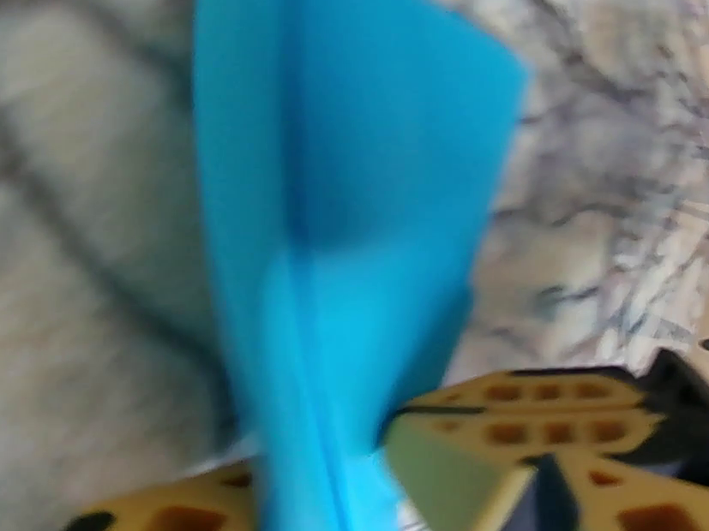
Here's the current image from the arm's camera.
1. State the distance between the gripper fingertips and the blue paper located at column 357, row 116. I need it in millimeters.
Distance is 61 mm.
